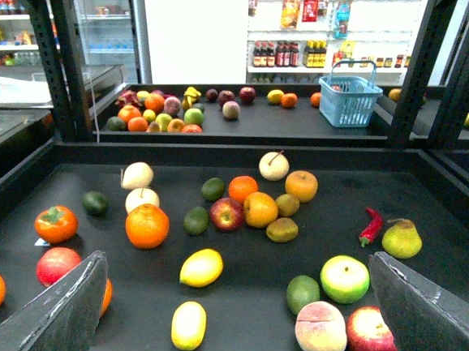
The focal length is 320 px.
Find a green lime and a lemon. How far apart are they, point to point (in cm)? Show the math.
Green lime: pixel (303, 294), depth: about 55.8 cm
Lemon: pixel (200, 267), depth: about 60.8 cm
Gap in the image plane: about 18.2 cm
Depth gap = 60.8 - 55.8 = 5.0 cm
Total distance = sqrt(gap in the image plane^2 + depth gap^2) = sqrt(18.2^2 + 5.0^2) = 18.9 cm
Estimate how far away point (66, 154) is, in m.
1.053
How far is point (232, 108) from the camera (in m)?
1.478
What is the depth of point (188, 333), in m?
0.499
